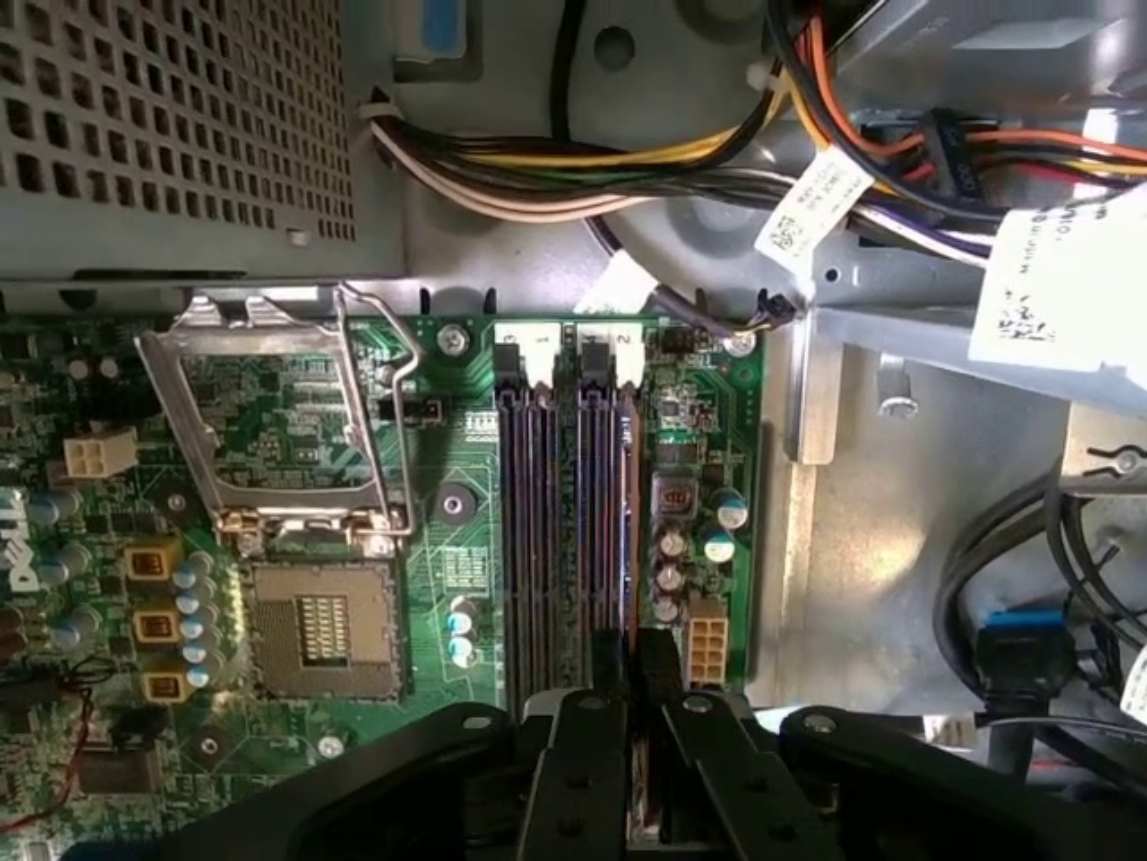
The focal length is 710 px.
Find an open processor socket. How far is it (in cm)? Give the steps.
Position in the image: (323, 630)
Endpoints: (260, 634), (396, 629)
Span in the image = √((396 - 260)² + (634 - 629)²) = 136 px
Physical span ≈ 3.9 cm
Distance from the camera = focal length · physical span / span in the image = 710 · 3.9 / 136 = 20.4 cm
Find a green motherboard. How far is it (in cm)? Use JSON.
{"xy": [448, 592], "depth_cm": 19.6}
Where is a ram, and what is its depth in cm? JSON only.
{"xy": [629, 521], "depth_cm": 18.4}
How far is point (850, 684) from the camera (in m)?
0.217
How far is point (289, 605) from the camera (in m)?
0.194
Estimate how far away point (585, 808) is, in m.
0.081
